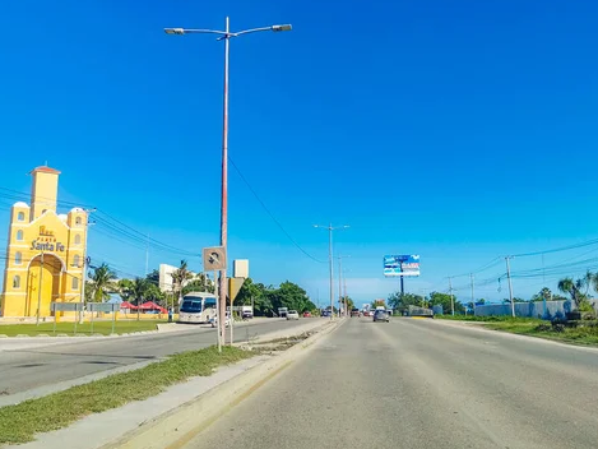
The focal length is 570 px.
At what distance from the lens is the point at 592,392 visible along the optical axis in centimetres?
1122

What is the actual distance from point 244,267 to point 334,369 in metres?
5.38

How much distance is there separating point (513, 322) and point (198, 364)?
5188 centimetres

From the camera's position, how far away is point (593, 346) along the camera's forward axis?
84.7ft

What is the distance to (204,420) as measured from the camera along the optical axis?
8.65 m

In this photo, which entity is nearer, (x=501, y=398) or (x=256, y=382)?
(x=501, y=398)

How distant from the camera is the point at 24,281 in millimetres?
67375

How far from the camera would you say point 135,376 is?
12.0m

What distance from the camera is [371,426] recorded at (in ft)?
26.6

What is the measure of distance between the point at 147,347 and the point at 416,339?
539 inches

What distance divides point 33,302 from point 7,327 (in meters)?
25.1

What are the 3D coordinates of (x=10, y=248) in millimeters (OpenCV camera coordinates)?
(-33853, 2783, 65968)

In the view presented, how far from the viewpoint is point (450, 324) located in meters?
58.5

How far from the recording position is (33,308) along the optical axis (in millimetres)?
70005

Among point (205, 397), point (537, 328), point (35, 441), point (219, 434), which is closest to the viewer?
point (35, 441)

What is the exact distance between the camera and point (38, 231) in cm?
6883

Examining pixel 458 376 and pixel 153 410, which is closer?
pixel 153 410

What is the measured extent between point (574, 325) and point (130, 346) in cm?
2597

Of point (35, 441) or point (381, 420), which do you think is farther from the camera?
point (381, 420)

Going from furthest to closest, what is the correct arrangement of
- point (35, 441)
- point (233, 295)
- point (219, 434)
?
point (233, 295) → point (219, 434) → point (35, 441)

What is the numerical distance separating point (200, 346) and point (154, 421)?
19.1 meters

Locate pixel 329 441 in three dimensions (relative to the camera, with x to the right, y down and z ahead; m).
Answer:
(0.38, 2.74, 7.17)

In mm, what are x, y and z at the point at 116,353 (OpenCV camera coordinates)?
(-7183, 5099, 22221)
